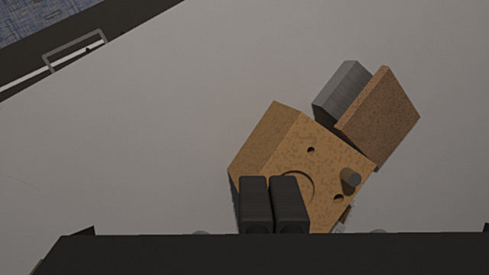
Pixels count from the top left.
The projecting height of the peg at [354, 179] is 1.3 centimetres.
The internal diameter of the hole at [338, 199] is 0.8 centimetres.
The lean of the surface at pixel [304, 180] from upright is 89 degrees.
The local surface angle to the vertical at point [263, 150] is 0 degrees.
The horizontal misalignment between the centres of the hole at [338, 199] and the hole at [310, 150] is 4.3 centimetres.
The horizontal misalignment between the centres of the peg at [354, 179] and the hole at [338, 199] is 1.9 centimetres.
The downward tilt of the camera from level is 73 degrees.
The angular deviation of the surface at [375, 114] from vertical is 67 degrees.
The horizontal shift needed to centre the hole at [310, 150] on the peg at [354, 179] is 3.3 centimetres.
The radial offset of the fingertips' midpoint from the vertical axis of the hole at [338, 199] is 9.7 centimetres.
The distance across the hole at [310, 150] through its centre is 0.5 centimetres.
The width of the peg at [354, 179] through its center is 1.0 centimetres.
